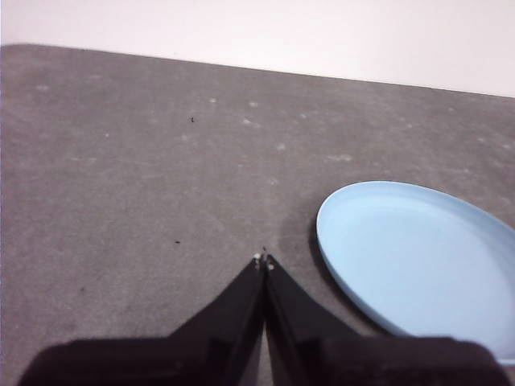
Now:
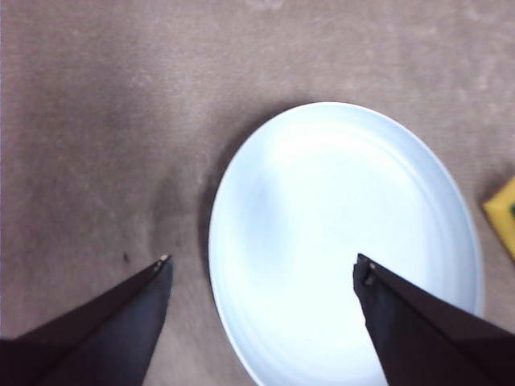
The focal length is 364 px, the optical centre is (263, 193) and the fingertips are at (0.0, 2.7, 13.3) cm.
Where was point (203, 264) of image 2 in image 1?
[313, 258]
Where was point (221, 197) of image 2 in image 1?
[320, 224]
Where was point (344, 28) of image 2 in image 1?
[396, 167]
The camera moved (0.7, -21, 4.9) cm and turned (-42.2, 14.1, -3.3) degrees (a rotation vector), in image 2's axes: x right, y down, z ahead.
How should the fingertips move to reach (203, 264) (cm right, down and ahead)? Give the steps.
Match in image 1: (313, 258)
Lens distortion: small
With the camera's turn undone = (313, 258) rotated by (42.2, -14.1, 3.3) degrees = (224, -36)
Parallax in y = -36 - 264 = -300 px
Pixels from centre = -36 - 193 = -229 px
Depth = (focal length · move down - pixels from centre · move ahead) / parallax = (364 · (-21) - (-229) · 4.9) / (-300) = (-7644 - (-1122.1)) / (-300) = -6521.9 / (-300) = 21.7 cm
Right of the camera = (x - centre x) · depth / focal length = (203 - 263) · 21.7 / 364 = -3.6 cm
Down from the camera = (y - centre y) · depth / focal length = (264 - 193) · 21.7 / 364 = 4.2 cm
Offset = (right, down, depth) - fingertips = (-3.6, 4.2, 21.7) - (0.0, 2.7, 13.3) = (-3.6, 1.5, 8.4) cm
Is that point where the fingertips would close? no
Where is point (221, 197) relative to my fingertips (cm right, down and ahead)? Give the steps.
Match in image 1: (320, 224)
Lens distortion: small
With the camera's turn undone = (320, 224) rotated by (42.2, -14.1, 3.3) degrees = (235, -84)
Parallax in y = -84 - 197 = -281 px
Pixels from centre = -84 - 193 = -277 px
Depth = (focal length · move down - pixels from centre · move ahead) / parallax = (364 · (-21) - (-277) · 4.9) / (-281) = (-7644 - (-1357.3)) / (-281) = -6286.7 / (-281) = 22.4 cm
Right of the camera = (x - centre x) · depth / focal length = (221 - 263) · 22.4 / 364 = -2.6 cm
Down from the camera = (y - centre y) · depth / focal length = (197 - 193) · 22.4 / 364 = 0.2 cm
Offset = (right, down, depth) - fingertips = (-2.6, 0.2, 22.4) - (0.0, 2.7, 13.3) = (-2.6, -2.5, 9.1) cm
Is that point where the fingertips would close? no
